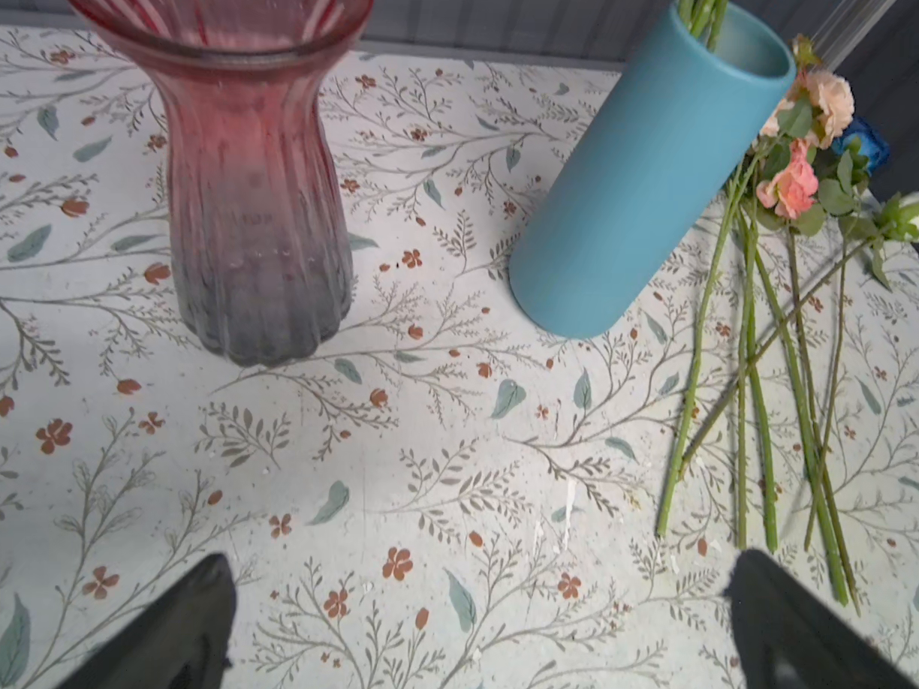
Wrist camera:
If you stood in front of the camera, facing it, which way, left or right, would you turn your head to look straight at the blue vase?
left

Would tapping the blue vase from the left move it closer to the middle of the image?
no

